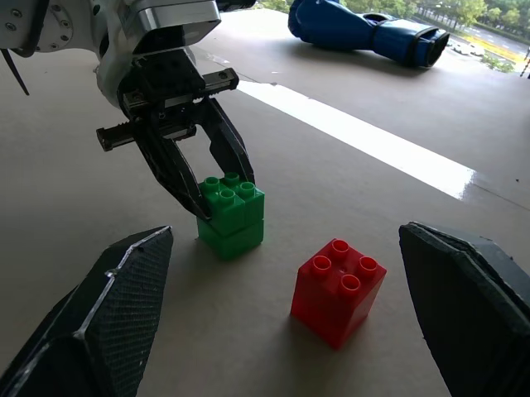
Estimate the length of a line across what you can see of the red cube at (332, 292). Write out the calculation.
True size ~ 4.8 cm
Edge pixels: (306, 326), (363, 254)
Size in pixels = sqrt((363 - 306)**2 + (326 - 254)**2) = 92 px
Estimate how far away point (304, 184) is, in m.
0.271
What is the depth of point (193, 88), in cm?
20.0
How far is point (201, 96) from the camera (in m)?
0.213
